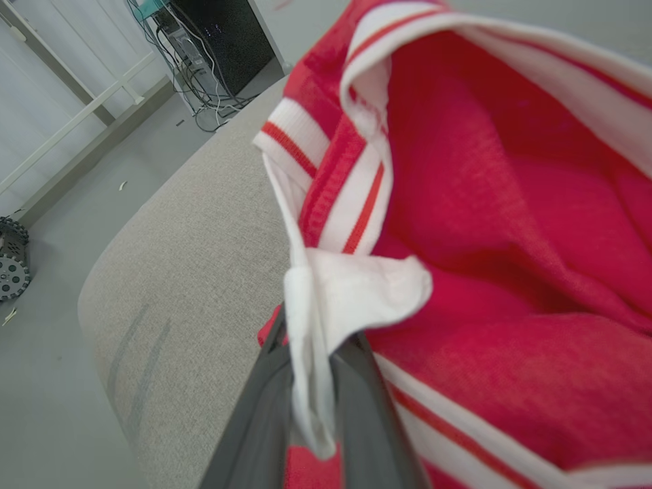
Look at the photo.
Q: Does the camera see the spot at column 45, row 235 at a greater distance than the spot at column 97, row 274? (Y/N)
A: Y
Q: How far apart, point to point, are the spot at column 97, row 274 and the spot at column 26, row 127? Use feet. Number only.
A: 6.8
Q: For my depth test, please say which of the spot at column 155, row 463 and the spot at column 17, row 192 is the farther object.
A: spot at column 17, row 192
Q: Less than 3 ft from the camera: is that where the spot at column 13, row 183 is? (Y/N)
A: N
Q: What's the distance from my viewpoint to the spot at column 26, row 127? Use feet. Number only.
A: 5.8
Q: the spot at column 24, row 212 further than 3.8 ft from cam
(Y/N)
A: Y
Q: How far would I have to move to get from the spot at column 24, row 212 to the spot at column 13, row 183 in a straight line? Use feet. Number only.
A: 0.6
